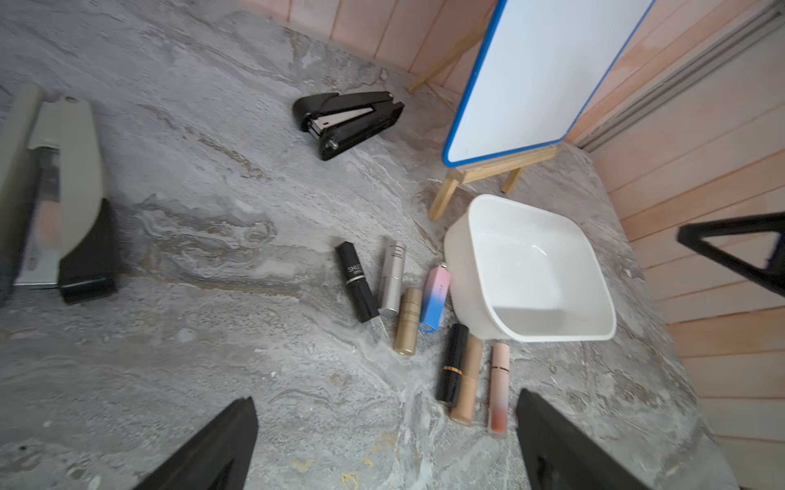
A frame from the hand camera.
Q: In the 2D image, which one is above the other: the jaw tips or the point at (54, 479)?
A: The jaw tips.
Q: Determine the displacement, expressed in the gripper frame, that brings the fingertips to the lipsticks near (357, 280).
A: Left 27 millimeters, down 55 millimeters, forward 160 millimeters.
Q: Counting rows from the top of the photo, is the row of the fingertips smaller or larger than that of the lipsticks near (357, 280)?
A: Larger.
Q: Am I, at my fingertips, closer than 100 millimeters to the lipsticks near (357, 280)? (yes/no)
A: No.
